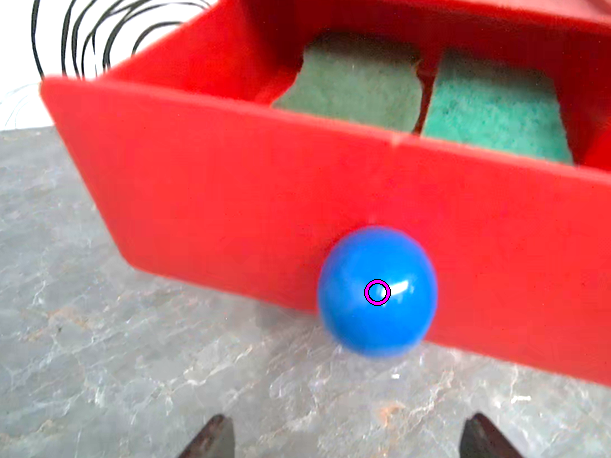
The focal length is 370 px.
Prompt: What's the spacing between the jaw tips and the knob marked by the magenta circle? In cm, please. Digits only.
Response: 3.6

